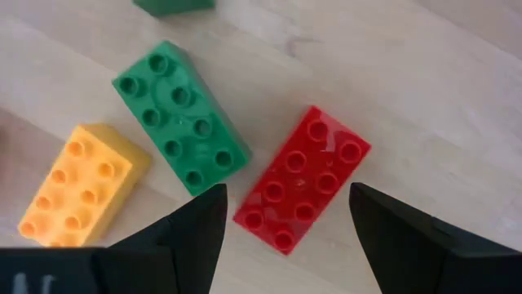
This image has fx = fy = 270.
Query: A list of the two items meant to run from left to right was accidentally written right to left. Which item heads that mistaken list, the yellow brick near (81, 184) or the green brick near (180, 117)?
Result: The green brick
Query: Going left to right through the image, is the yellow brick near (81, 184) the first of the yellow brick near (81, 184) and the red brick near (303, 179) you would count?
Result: Yes
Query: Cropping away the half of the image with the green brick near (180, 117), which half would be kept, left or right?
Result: Right
